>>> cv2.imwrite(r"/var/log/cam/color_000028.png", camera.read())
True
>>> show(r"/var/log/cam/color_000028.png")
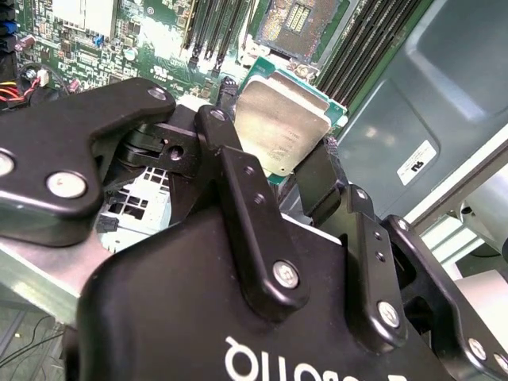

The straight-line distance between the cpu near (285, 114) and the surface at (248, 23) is 15.1 cm.
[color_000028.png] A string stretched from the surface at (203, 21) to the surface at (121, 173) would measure 19.8 cm.
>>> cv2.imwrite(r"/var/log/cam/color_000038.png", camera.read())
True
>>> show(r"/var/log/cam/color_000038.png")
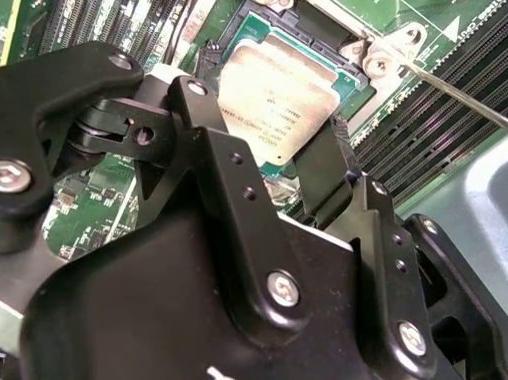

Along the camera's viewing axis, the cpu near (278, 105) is 14.2 cm out.
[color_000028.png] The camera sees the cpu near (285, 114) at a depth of 14.3 cm.
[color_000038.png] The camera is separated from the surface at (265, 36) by 12.7 cm.
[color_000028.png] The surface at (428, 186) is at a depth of 19.1 cm.
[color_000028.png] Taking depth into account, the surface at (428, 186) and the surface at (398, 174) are 3.4 cm apart.
